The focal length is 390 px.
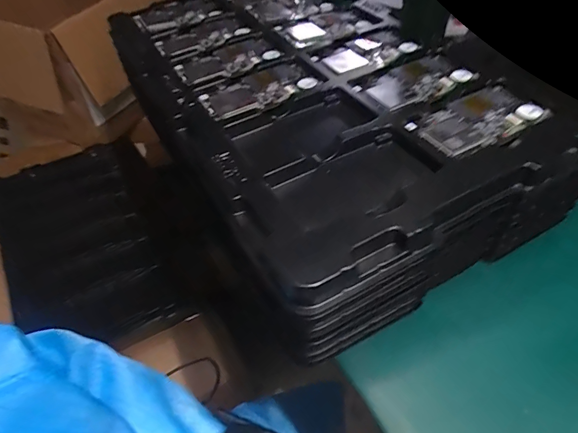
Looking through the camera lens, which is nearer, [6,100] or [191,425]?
[191,425]

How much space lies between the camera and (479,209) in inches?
12.10

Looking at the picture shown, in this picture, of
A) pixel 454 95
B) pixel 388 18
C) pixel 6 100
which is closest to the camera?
pixel 454 95

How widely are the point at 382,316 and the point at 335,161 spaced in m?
0.138

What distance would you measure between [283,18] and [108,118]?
68.0cm

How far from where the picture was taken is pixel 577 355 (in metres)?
0.313

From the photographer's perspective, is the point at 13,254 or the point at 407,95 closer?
the point at 407,95

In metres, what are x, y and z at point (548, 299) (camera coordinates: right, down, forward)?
(0.231, 0.074, 0.349)

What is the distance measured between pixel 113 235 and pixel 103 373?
0.580 metres

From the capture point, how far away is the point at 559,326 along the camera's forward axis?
332mm

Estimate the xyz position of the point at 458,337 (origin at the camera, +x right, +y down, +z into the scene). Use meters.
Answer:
(0.143, 0.102, 0.330)

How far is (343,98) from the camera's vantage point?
1.355 ft

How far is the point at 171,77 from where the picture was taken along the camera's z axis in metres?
0.439

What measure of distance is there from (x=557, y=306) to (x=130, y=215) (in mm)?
758

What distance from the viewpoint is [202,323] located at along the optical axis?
2.793 feet

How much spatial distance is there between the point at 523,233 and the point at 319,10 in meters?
0.402

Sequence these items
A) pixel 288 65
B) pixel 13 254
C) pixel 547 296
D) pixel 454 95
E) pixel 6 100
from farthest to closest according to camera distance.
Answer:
1. pixel 6 100
2. pixel 13 254
3. pixel 288 65
4. pixel 454 95
5. pixel 547 296

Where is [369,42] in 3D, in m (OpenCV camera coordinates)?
(0.100, -0.214, 0.479)

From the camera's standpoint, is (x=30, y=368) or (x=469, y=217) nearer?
(x=30, y=368)

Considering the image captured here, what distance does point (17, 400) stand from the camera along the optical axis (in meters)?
0.154

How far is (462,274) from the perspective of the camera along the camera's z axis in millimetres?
367

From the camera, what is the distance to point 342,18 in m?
0.522

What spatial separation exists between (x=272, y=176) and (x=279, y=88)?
0.145 meters
